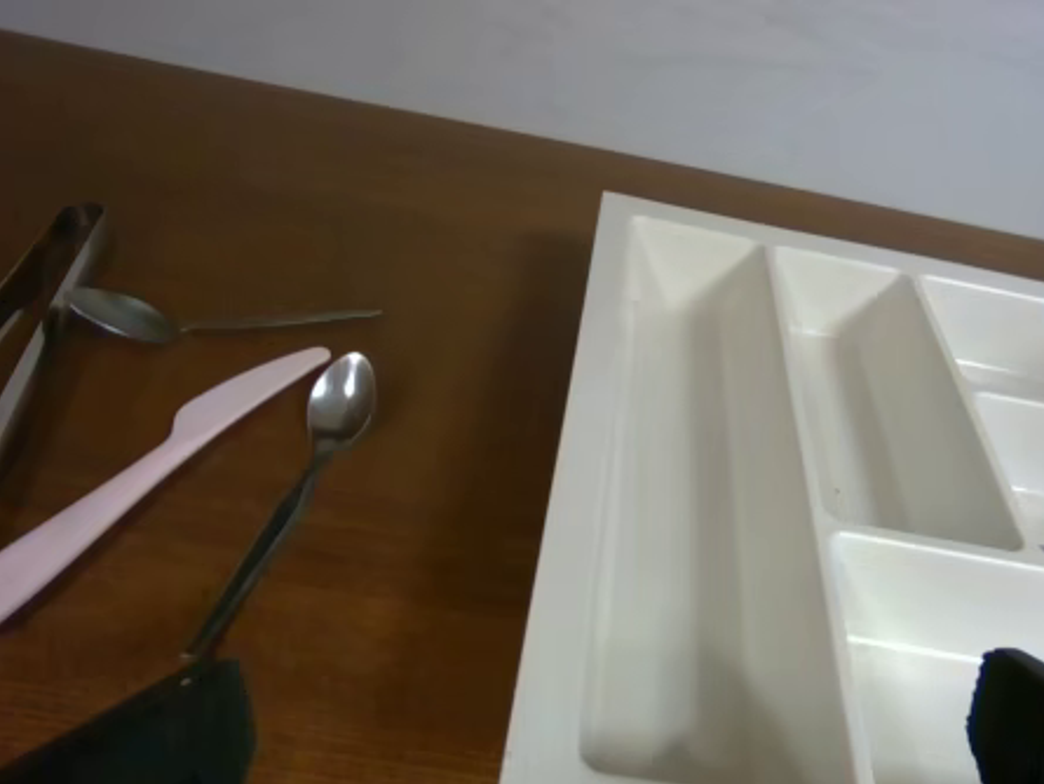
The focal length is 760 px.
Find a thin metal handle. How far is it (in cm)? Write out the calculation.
Position in the image: (252, 566)
Edges: (191, 657), (323, 460)
Size in pixels = sqrt((323 - 191)**2 + (657 - 460)**2) = 237 px
Actual size ~ 8.8 cm
Depth = focal length * actual size / size in pixels = 760 * 8.8 / 237 = 28.2 cm
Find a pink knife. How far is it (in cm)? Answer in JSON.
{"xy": [8, 578], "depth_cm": 23.4}
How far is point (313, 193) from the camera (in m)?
0.46
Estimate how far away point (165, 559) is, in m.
0.26
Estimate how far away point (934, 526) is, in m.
0.32
